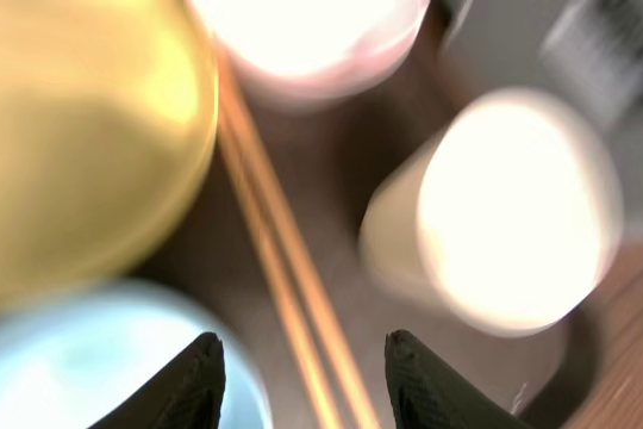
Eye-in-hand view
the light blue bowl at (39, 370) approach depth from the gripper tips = 4.2 cm
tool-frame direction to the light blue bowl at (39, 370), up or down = down
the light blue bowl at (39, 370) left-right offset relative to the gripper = left by 10.6 cm
